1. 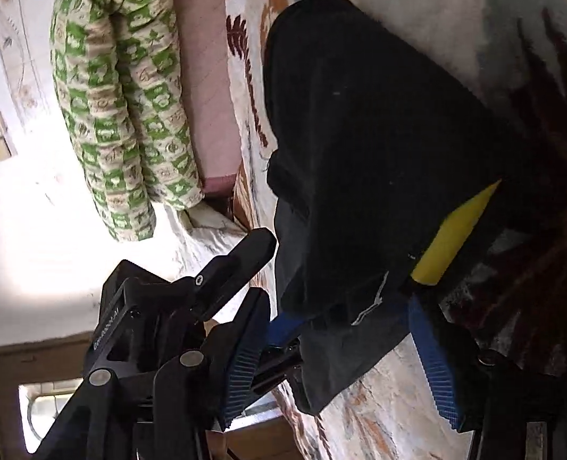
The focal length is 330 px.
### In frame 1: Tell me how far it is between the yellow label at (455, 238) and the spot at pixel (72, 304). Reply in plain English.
Around 170.5 cm, point to point.

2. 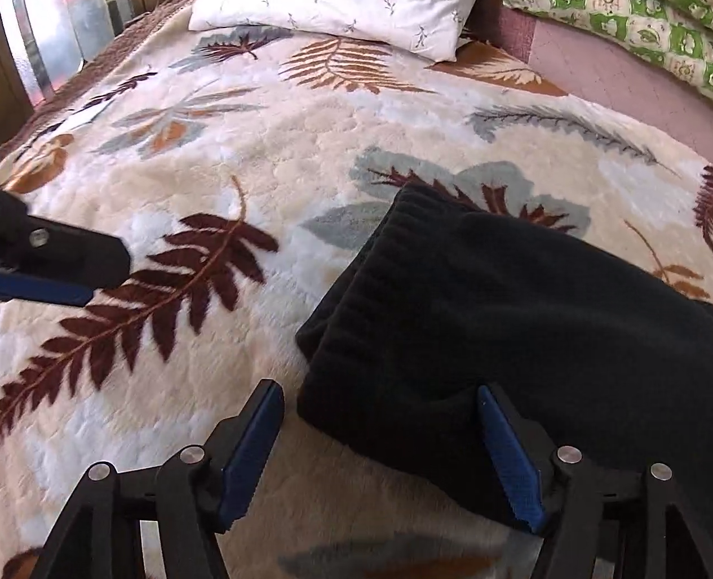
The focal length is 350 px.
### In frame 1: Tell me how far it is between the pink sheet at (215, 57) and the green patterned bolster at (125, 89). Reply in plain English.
About 14.9 cm apart.

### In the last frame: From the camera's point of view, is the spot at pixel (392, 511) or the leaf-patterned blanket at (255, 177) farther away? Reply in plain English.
The leaf-patterned blanket at (255, 177) is further.

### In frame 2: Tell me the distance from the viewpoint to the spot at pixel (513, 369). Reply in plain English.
It's roughly 10.8 cm from the lens.

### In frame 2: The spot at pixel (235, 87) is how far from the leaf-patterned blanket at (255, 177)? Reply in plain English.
I'd say 16.2 cm.

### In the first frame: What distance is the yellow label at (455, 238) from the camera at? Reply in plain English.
I'd estimate 8.4 cm.

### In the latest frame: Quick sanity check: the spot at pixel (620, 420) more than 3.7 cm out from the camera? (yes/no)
Yes.

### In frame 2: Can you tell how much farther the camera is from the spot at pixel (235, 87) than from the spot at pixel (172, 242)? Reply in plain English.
About 11.6 cm further away.

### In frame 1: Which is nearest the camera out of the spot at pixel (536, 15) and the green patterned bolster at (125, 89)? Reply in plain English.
It looks like the spot at pixel (536, 15) is nearer.

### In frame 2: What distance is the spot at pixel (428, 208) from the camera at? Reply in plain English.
14.2 cm, roughly.

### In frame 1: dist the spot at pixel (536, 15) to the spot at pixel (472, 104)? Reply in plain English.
~3.3 cm

